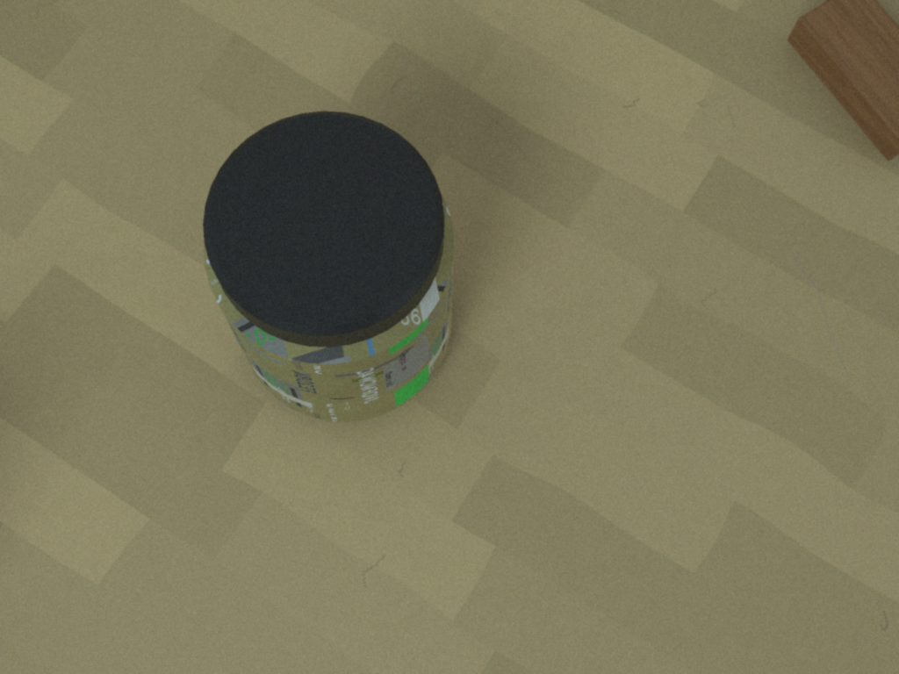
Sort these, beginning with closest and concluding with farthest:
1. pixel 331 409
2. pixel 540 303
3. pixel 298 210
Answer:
pixel 298 210
pixel 331 409
pixel 540 303

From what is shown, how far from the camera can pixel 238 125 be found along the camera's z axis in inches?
18.58

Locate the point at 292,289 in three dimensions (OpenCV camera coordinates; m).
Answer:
(-0.042, -0.013, 0.350)

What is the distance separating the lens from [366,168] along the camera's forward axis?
36.1cm

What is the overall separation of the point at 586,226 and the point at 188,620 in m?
0.19

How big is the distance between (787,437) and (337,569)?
0.16 meters

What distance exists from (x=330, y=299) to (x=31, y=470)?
0.486 ft

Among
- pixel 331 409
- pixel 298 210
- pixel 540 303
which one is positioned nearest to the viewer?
pixel 298 210

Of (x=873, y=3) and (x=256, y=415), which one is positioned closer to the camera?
(x=256, y=415)

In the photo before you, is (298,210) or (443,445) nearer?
(298,210)

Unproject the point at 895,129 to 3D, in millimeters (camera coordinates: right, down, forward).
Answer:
(156, -73, 455)

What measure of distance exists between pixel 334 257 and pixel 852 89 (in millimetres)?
217

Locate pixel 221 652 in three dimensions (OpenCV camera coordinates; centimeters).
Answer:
(-7.3, 10.2, 41.8)

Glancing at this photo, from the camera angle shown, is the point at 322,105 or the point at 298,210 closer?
the point at 298,210

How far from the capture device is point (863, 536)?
1.414 ft

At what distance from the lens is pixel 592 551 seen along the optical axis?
0.43 m

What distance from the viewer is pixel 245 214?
1.169ft

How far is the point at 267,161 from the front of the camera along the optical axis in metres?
0.36

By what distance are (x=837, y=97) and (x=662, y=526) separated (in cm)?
17.2

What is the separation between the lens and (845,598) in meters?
0.42

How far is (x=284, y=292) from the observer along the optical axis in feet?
1.15

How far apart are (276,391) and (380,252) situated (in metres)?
0.09

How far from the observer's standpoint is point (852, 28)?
0.47 m
